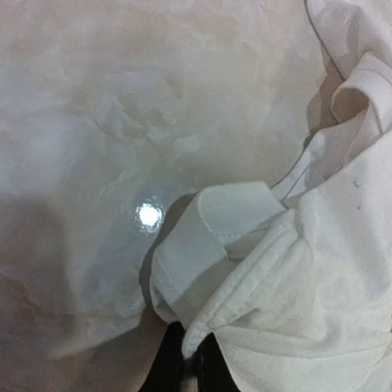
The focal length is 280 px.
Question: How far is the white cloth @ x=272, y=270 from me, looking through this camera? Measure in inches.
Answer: About 4.1 inches from the camera.

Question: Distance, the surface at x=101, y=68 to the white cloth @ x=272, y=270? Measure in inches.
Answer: It comes to 4.3 inches.

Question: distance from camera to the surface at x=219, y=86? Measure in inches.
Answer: 4.9 inches from the camera.

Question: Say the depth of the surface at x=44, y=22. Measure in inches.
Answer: Estimated at 3.8 inches.

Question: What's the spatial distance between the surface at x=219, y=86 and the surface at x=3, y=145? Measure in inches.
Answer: My estimate is 3.9 inches.

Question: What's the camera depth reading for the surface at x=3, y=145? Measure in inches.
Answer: The depth is 3.3 inches.

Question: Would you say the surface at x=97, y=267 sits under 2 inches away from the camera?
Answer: no

